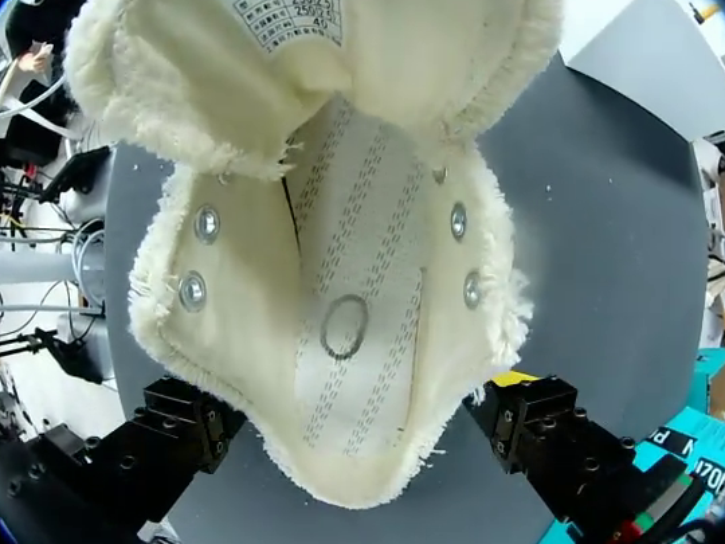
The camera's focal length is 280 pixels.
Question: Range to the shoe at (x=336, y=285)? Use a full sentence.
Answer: Along the camera's viewing axis, the shoe at (x=336, y=285) is 14 cm out.

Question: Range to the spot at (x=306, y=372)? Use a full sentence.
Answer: Along the camera's viewing axis, the spot at (x=306, y=372) is 14 cm out.

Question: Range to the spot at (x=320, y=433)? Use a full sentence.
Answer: Along the camera's viewing axis, the spot at (x=320, y=433) is 14 cm out.

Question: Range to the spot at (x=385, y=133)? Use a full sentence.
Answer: Along the camera's viewing axis, the spot at (x=385, y=133) is 14 cm out.

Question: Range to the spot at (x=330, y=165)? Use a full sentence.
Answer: Along the camera's viewing axis, the spot at (x=330, y=165) is 14 cm out.

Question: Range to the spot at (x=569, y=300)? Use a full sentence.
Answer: Along the camera's viewing axis, the spot at (x=569, y=300) is 15 cm out.

